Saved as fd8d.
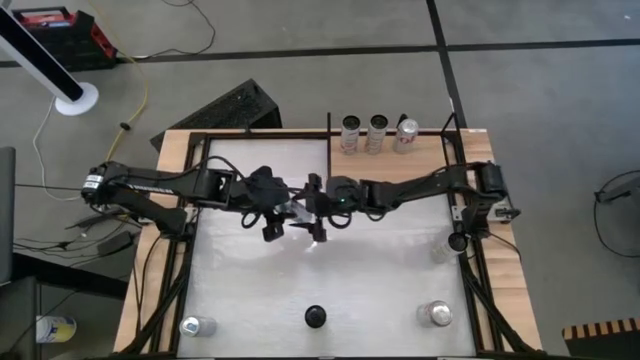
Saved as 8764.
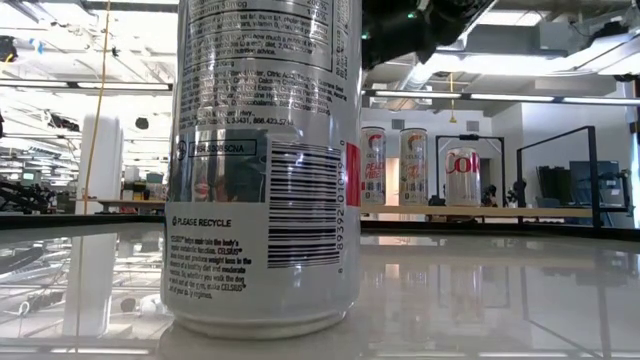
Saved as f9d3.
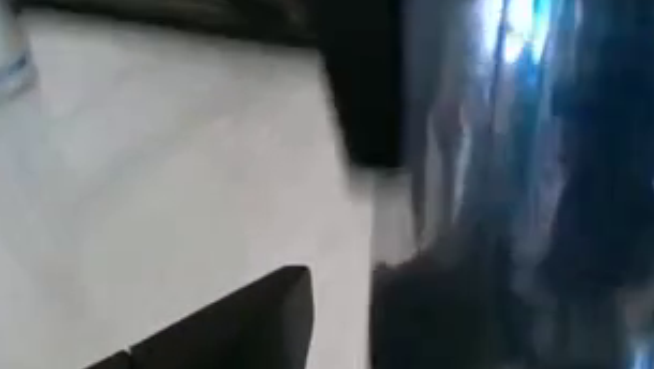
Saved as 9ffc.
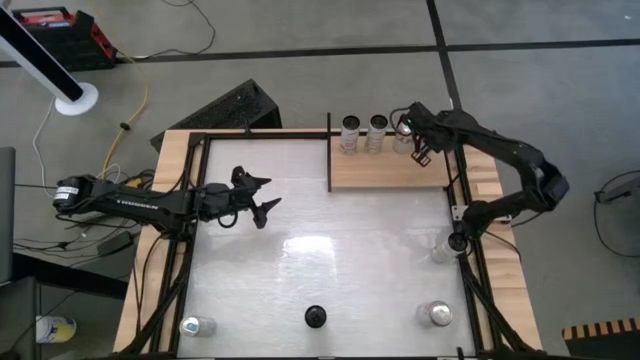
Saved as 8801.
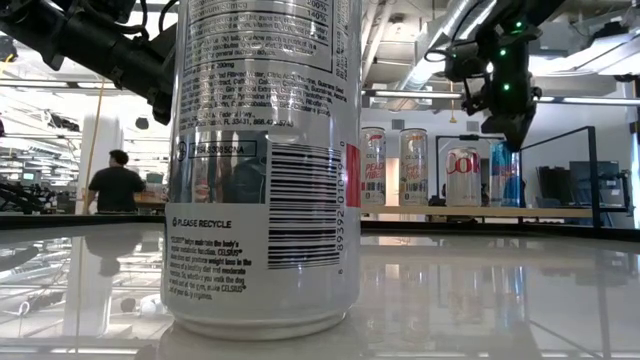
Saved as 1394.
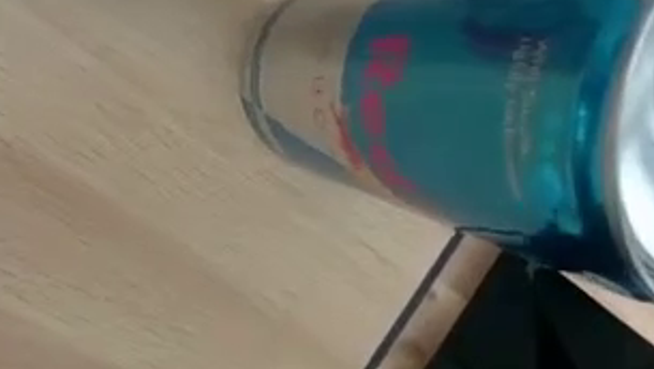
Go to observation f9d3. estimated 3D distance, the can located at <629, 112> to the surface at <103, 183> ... 35 cm
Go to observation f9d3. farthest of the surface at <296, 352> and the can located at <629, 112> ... The surface at <296, 352>
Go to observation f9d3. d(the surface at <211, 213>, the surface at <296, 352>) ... 27 cm
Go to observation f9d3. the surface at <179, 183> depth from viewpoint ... 38 cm
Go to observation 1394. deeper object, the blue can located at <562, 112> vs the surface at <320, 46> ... The surface at <320, 46>
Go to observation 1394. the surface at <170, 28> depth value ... 19 cm
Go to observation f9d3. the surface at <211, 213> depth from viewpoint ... 37 cm
